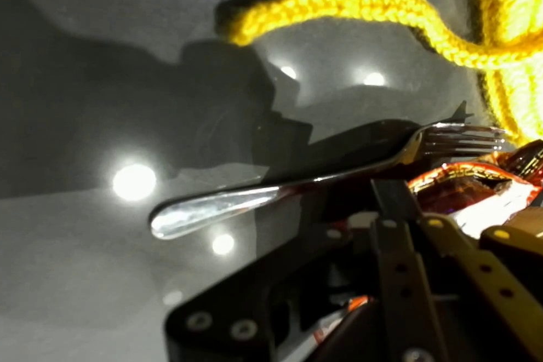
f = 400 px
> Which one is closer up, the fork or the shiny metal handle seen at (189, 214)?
the shiny metal handle
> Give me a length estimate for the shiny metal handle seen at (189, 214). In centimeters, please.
roughly 5.4 centimeters
